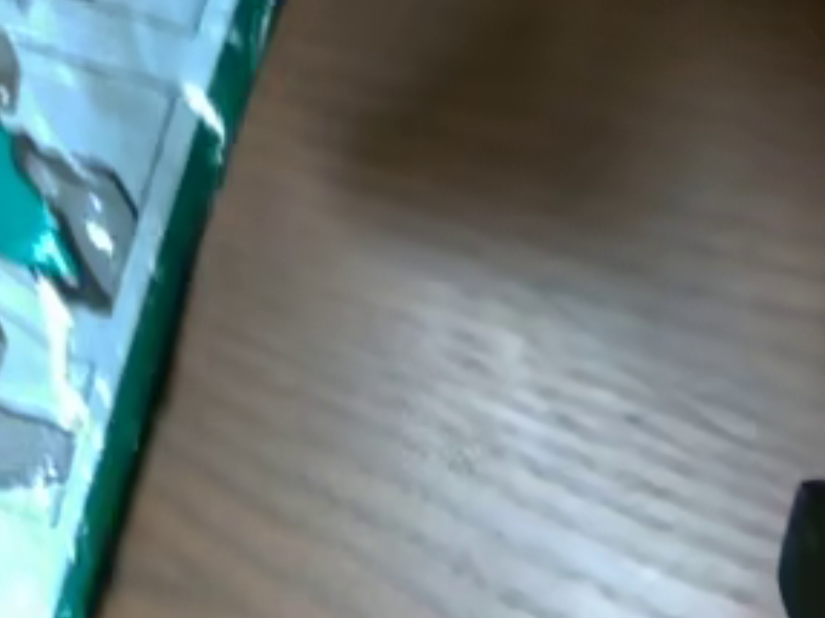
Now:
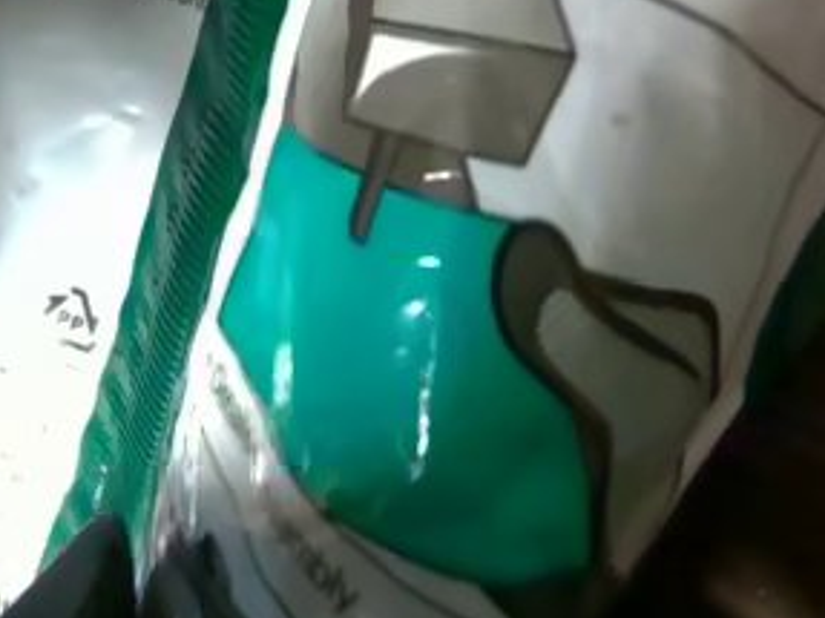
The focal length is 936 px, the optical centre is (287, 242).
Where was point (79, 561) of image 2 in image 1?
on the gripper
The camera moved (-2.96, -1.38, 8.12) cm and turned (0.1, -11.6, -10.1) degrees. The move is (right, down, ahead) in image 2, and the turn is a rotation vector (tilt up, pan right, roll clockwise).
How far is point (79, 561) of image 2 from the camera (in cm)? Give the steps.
Match in image 1: it moves with the camera, so can't triangulate
Depth by eye ~ 8.2 cm
